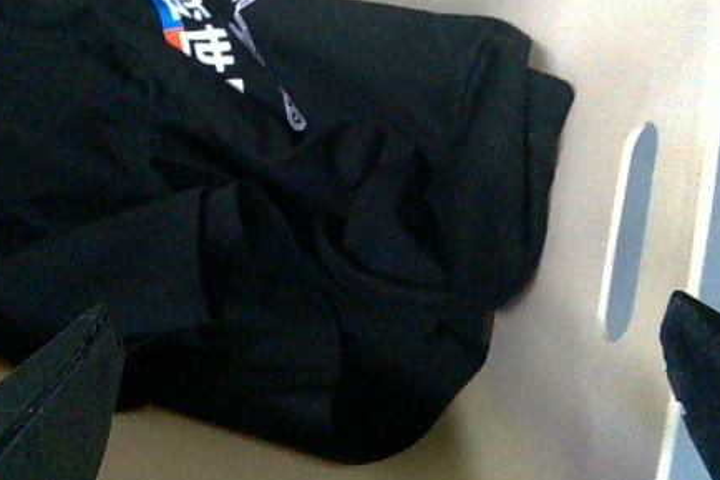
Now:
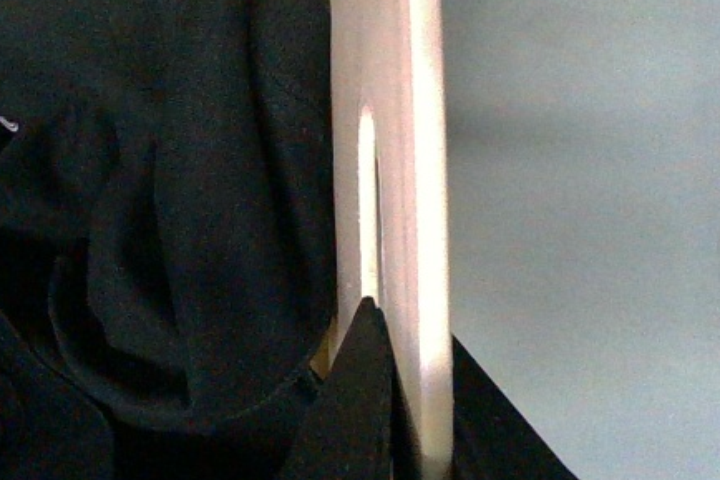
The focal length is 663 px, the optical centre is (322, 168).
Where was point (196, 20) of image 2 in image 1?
[491, 82]
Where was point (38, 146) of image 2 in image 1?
[330, 139]
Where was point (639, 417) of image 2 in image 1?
[681, 467]
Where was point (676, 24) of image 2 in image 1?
out of view
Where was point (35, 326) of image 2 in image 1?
[306, 249]
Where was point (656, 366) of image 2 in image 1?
hidden
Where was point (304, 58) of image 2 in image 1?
[551, 117]
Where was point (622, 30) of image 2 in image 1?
[717, 177]
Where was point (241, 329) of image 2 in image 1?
[488, 256]
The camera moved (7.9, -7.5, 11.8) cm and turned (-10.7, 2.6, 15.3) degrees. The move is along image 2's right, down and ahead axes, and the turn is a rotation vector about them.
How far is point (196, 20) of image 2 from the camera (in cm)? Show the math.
In image 1: (491, 82)
Lens distortion: small
Without the rotation = (491, 82) rotated by (10.7, -2.6, -15.3) degrees = (420, -86)
Shift in x = 420 − 196 = 224 px
Pixels from centre = 420 − 322 = 98 px
Depth = (focal length × move right − pixels from centre × move ahead) ÷ shift = (663 × 7.9 − 98 × 11.8) ÷ 224 = (5237.7 − 1156.4) ÷ 224 = 4081.3 ÷ 224 = 18.2 cm
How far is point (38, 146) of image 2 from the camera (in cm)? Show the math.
In image 1: (330, 139)
Lens distortion: small
Without the rotation = (330, 139) rotated by (10.7, -2.6, -15.3) degrees = (275, 17)
Shift in x = 275 − 38 = 237 px
Pixels from centre = 275 − 322 = -47 px
Depth = (focal length × move right − pixels from centre × move ahead) ÷ shift = (663 × 7.9 − (-47) × 11.8) ÷ 237 = (5237.7 − (-554.6)) ÷ 237 = 5792.3 ÷ 237 = 24.4 cm
